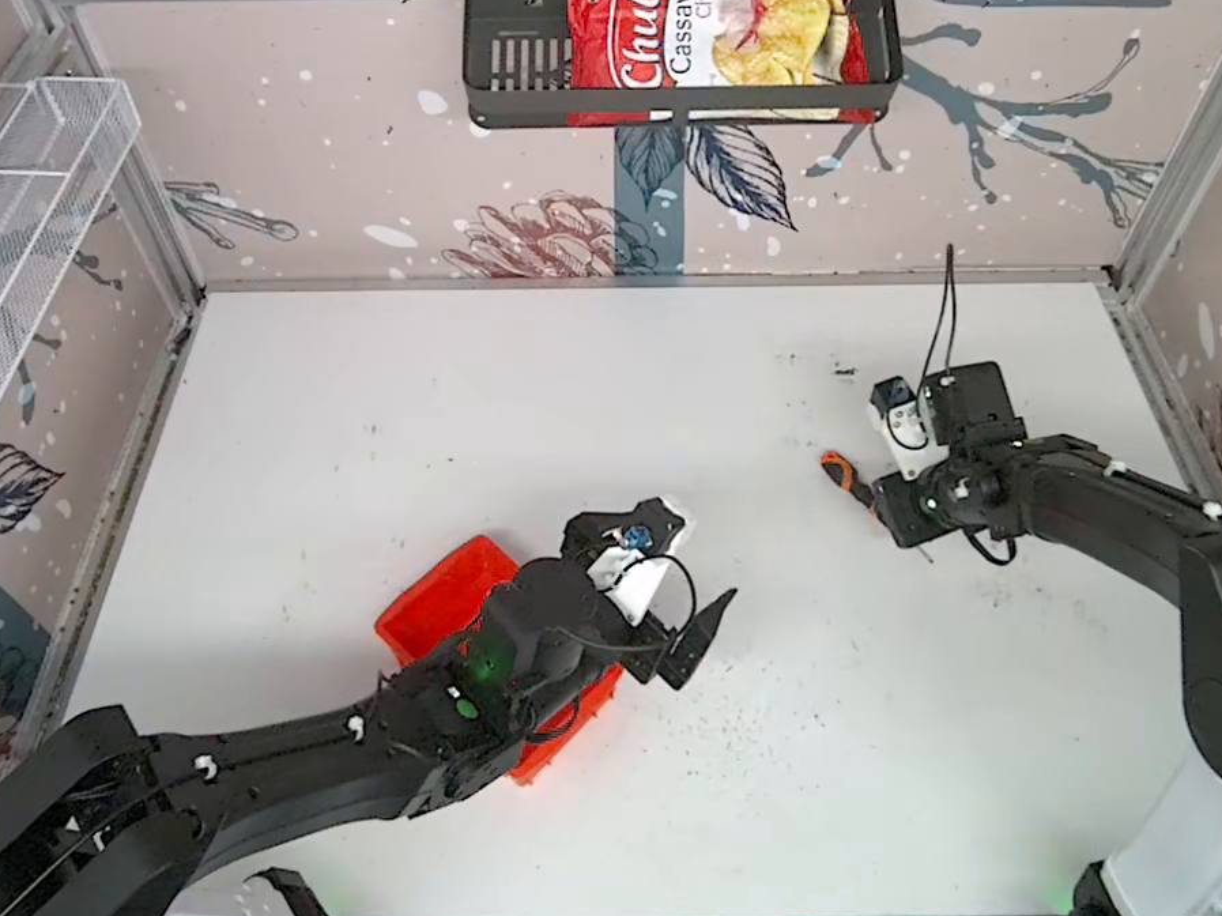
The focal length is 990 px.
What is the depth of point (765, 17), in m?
0.888
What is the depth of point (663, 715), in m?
0.890
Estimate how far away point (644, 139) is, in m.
1.137
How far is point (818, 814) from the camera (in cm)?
84.1
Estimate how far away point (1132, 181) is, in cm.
117.6
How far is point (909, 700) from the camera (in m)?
0.896
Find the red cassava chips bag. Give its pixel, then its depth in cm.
(656, 6), 89.2 cm
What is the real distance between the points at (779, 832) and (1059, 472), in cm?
39.4
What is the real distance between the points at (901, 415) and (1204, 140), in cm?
52.6
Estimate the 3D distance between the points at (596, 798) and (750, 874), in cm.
14.0
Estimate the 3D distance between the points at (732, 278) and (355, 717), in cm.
83.0
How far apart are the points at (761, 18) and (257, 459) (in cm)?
69.1
